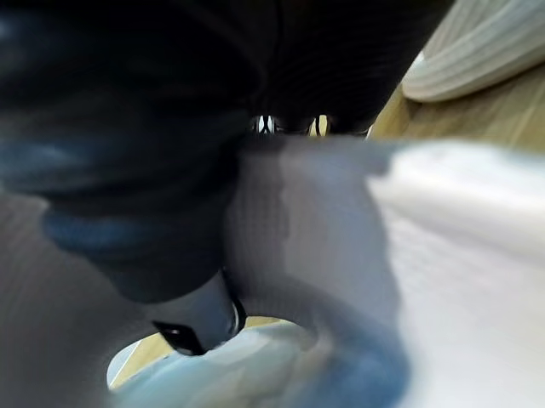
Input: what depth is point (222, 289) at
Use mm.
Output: roughly 68 mm
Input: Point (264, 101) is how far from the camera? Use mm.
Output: roughly 69 mm
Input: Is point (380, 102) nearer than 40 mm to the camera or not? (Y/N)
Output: N
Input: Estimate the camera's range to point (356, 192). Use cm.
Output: roughly 6.3 cm
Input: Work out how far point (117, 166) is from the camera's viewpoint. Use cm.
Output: roughly 4.3 cm
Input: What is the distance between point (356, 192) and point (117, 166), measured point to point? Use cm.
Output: roughly 5.2 cm
